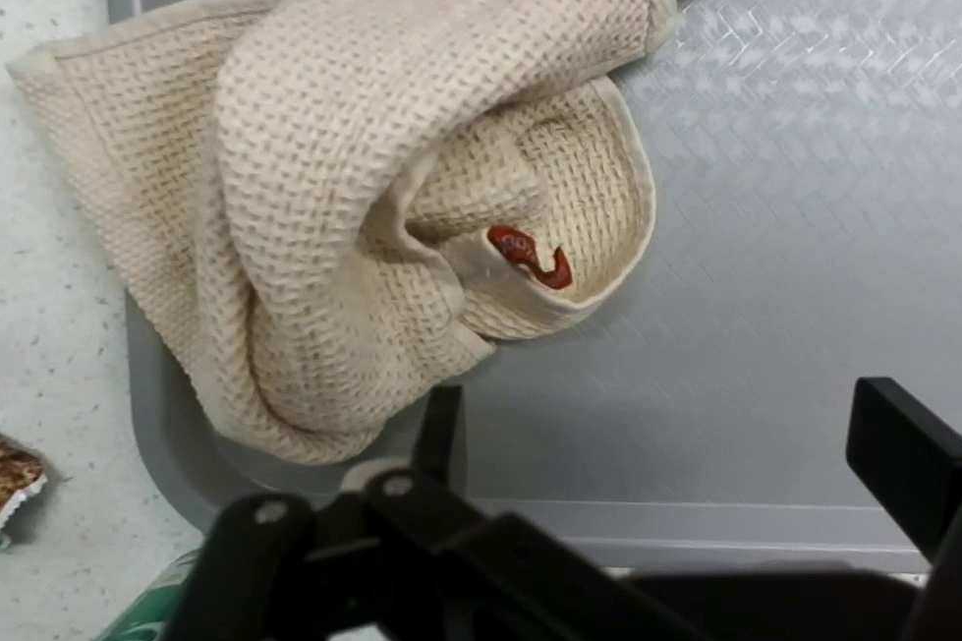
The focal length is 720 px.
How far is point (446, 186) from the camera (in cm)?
21.7
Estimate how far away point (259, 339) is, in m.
0.220
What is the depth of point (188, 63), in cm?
24.5
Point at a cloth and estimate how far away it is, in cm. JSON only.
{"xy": [344, 146], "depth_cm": 17.7}
